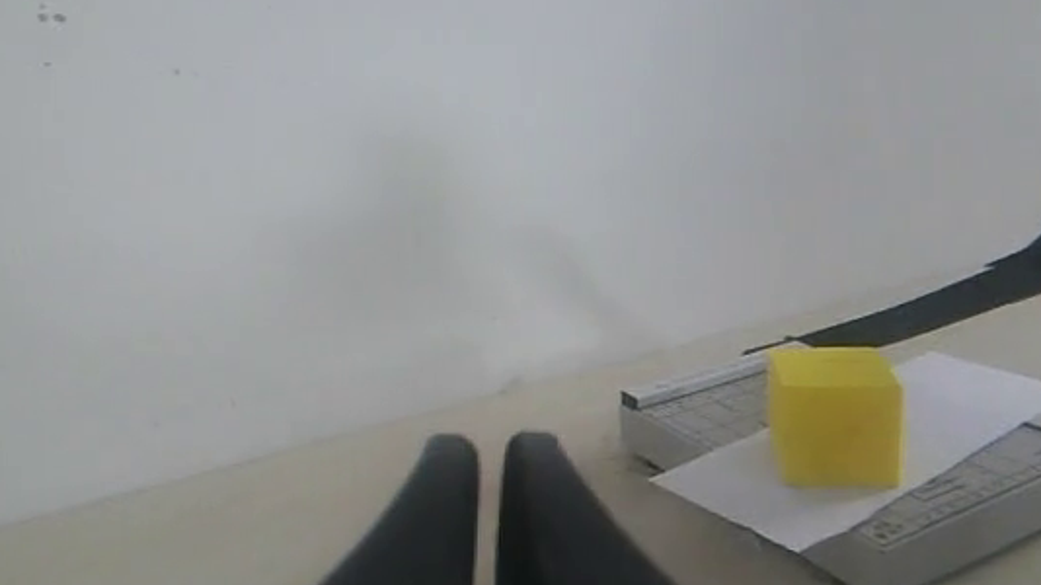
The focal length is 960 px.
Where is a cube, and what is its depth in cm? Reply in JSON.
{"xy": [835, 416], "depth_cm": 52.1}
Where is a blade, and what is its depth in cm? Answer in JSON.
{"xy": [971, 293], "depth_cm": 60.9}
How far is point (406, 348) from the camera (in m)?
0.737
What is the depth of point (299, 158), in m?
0.663
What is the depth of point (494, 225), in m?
0.746
